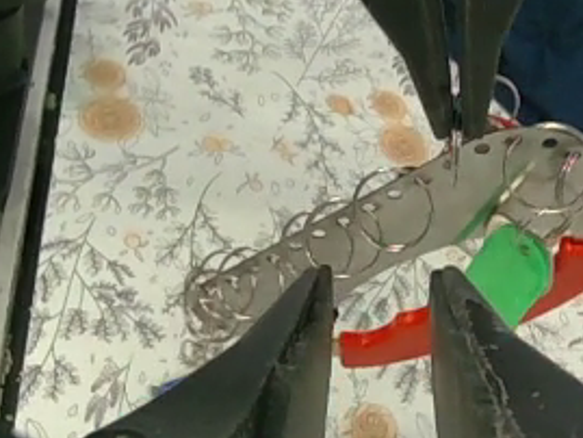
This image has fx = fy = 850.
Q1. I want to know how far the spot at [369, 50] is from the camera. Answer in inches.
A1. 26.0

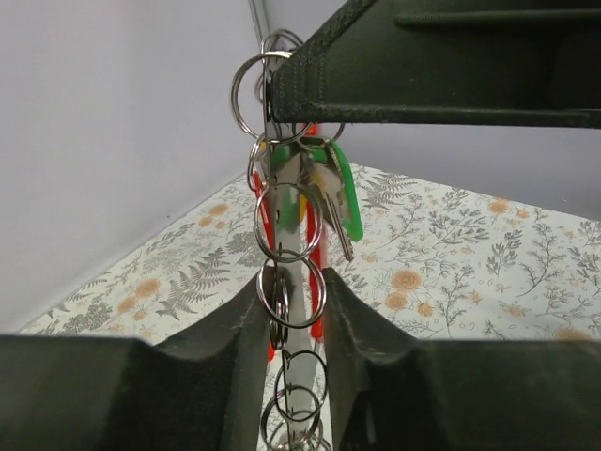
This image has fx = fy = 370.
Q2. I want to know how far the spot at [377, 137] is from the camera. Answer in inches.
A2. 30.4

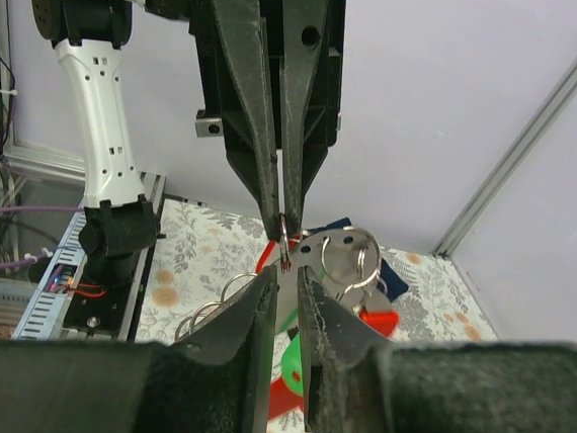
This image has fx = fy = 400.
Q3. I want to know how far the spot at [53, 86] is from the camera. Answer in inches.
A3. 27.7

